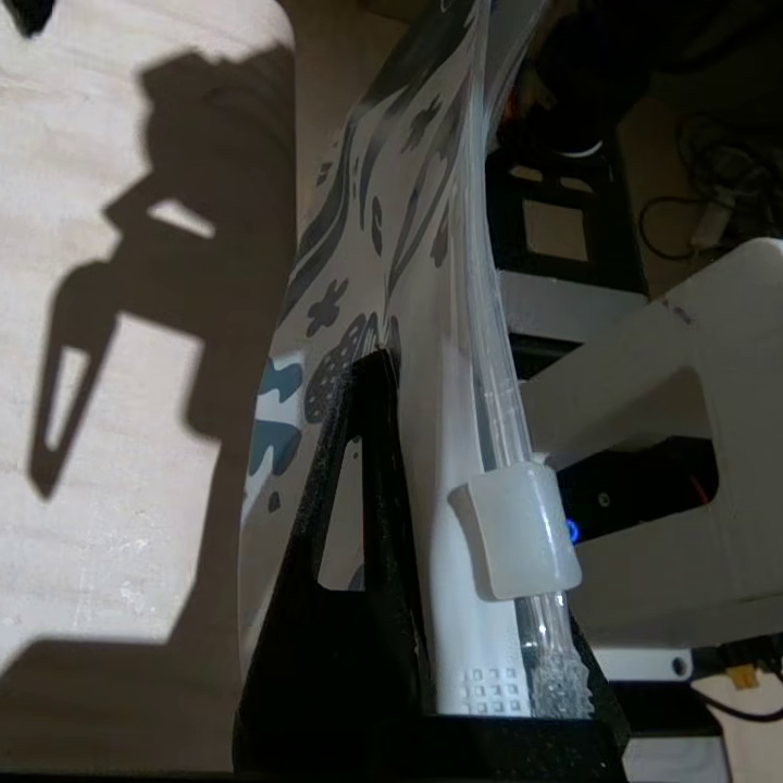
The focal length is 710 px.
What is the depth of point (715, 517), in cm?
28.9
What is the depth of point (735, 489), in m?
0.28
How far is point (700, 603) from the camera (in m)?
0.29
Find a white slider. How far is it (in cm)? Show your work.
Position in the image: (516, 527)
Opposite edges: (509, 465), (538, 594)
Span in the image = √((538 - 509)² + (594 - 465)²) = 132 px
True span ≈ 1.2 cm
Depth = focal length × true span / span in the image = 710 × 1.2 / 132 = 6.5 cm
